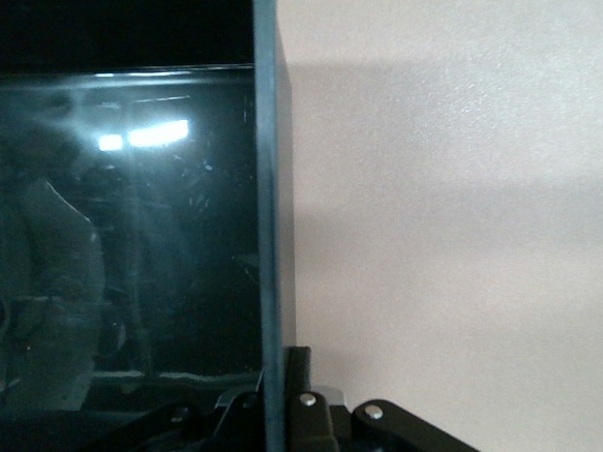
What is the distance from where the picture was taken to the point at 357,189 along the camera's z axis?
0.603 feet

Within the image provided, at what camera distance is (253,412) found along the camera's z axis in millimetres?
113

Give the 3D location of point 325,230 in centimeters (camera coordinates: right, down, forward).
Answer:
(1.1, 0.2, 18.7)

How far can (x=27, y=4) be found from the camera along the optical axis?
131 mm

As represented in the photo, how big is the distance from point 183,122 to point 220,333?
10.2 cm

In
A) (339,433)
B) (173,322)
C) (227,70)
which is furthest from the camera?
(173,322)

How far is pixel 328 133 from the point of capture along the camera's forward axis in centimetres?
18.2

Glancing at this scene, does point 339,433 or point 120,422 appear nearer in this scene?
point 339,433

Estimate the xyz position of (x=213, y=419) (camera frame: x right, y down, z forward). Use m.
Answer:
(-0.026, 0.057, 0.118)

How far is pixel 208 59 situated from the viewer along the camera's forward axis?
17.1cm

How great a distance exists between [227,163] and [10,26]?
91 mm

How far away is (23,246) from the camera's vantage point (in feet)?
0.67

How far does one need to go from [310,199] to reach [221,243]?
47 millimetres

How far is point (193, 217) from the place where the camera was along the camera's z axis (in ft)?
0.62

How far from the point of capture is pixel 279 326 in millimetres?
93

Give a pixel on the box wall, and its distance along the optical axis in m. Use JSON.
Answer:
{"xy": [269, 180], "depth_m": 0.082}

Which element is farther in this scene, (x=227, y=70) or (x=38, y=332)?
(x=38, y=332)

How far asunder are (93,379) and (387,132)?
0.19m
